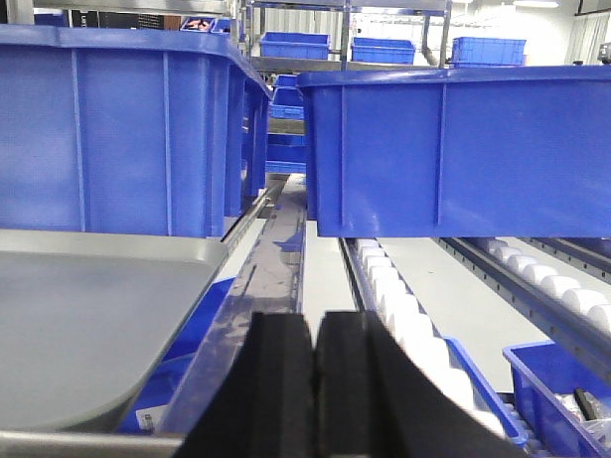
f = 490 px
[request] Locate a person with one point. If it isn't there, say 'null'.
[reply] null
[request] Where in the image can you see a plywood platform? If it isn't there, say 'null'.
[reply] null
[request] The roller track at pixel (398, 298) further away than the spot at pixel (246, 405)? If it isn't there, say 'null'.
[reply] yes
